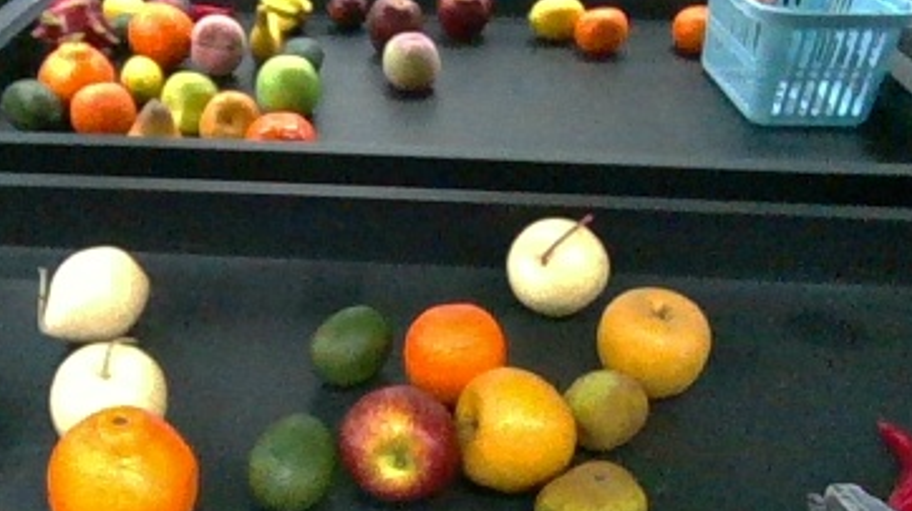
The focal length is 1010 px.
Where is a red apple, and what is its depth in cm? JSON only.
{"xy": [399, 434], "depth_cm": 68.8}
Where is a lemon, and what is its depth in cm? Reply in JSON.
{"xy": [555, 13], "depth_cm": 201.0}
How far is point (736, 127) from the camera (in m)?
1.556
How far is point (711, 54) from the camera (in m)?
1.749
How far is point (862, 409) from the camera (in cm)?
81.6
